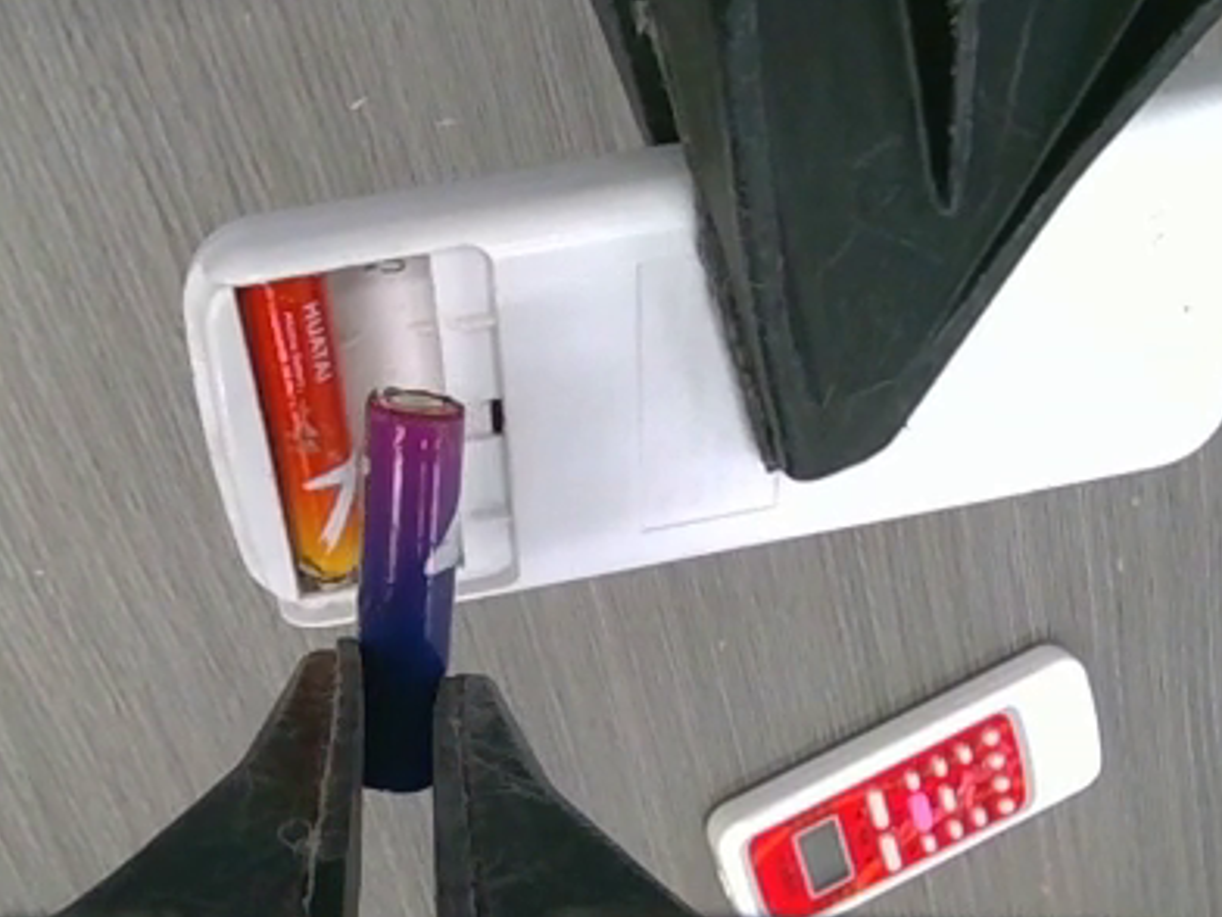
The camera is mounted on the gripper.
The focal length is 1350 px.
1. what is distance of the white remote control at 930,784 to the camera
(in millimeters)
~431 millimeters
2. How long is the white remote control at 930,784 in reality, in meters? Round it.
~0.14 meters
